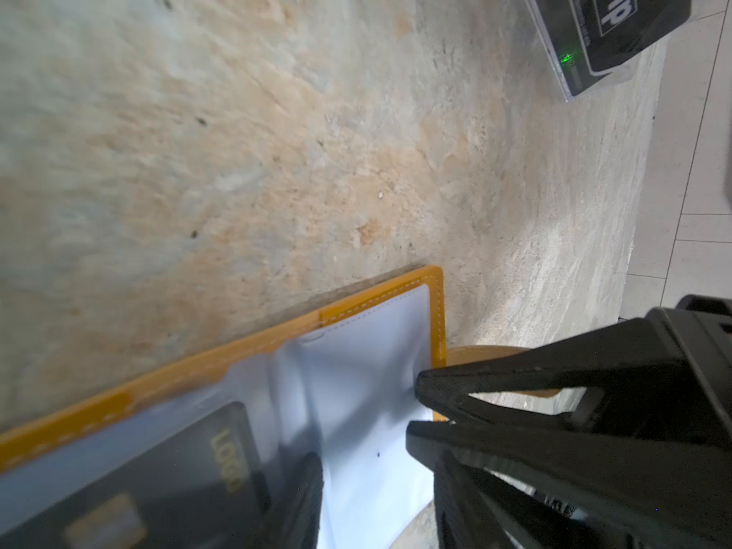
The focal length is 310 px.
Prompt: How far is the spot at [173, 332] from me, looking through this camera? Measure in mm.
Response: ~63 millimeters

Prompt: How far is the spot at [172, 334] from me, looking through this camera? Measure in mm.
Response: ~63 millimeters

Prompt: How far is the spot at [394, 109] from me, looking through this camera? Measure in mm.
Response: ~94 millimeters

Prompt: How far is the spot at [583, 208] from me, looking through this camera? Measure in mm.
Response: ~247 millimeters

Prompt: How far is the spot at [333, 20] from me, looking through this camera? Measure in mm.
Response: ~77 millimeters

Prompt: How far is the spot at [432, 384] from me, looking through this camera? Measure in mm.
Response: ~113 millimeters

